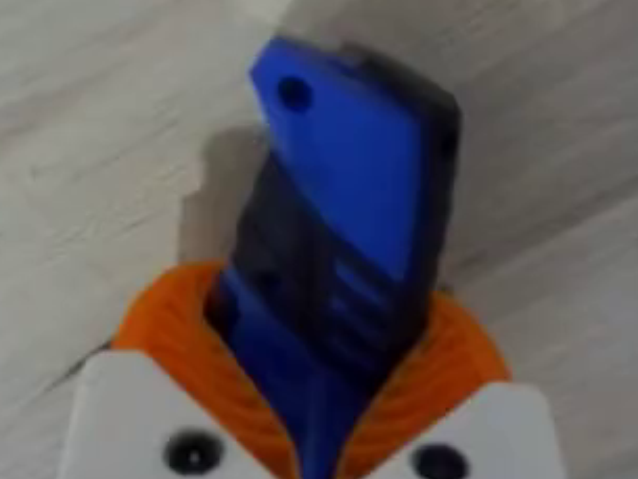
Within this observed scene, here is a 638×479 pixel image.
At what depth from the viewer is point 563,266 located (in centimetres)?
20.1

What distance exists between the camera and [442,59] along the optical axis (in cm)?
17.6

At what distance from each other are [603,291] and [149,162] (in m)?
0.123

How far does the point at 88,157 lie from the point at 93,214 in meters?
0.015

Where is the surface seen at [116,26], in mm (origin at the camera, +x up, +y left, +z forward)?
(49, 46, 174)

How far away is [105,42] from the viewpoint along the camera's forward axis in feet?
0.577

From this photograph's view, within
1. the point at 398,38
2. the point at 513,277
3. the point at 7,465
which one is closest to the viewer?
the point at 398,38

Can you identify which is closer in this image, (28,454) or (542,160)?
(542,160)

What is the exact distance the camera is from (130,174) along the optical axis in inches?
7.45

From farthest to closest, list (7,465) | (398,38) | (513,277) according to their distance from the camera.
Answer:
(7,465)
(513,277)
(398,38)

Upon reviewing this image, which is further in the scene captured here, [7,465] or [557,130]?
[7,465]

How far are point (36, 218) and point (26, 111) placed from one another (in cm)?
2.9

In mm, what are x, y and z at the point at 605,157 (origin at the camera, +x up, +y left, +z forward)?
(20, -69, 187)

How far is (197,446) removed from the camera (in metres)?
0.130

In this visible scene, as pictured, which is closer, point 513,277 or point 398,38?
point 398,38

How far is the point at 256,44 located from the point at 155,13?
0.93 inches

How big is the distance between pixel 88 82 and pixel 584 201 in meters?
0.124

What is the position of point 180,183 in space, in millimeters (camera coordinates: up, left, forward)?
(14, 35, 191)

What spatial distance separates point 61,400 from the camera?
223mm

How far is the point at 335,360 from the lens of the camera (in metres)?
0.177

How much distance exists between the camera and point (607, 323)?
0.209 metres

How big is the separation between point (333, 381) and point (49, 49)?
0.102 m

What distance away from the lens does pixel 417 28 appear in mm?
173
